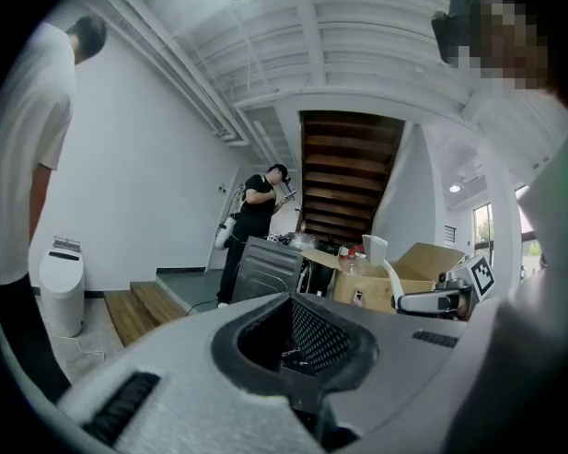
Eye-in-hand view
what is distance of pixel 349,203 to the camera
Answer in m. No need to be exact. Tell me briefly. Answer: 2.3 meters or so.
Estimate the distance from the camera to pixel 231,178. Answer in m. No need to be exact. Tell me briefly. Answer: Approximately 2.5 meters.
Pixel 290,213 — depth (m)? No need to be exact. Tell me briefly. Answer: About 5.0 meters from the camera.
